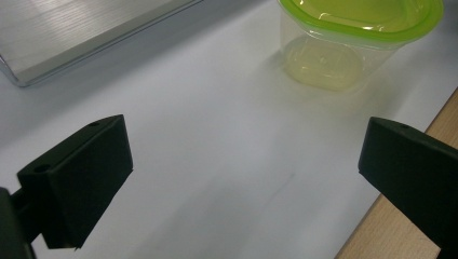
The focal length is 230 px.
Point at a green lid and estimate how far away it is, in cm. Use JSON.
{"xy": [394, 21], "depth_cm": 14.1}
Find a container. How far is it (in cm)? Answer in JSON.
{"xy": [344, 35], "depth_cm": 12.8}
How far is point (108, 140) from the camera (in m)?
0.077
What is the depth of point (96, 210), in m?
0.070
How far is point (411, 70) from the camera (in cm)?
20.3
